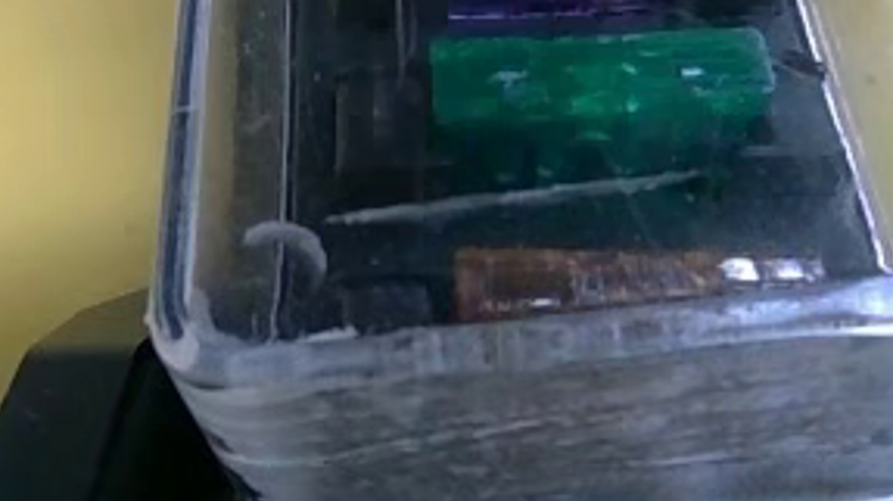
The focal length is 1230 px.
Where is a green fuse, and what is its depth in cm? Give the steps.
Pixel: (530, 113)
Opposite edges: (434, 115), (767, 102)
Size in the image = sqrt((767 - 434)^2 + (115 - 102)^2) = 333 px
Physical size: about 1.9 cm
Depth = focal length * physical size / size in the image = 1230 * 1.9 / 333 = 7.0 cm
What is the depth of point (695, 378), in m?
0.06
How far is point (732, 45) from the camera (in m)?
0.07
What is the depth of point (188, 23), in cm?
7.5
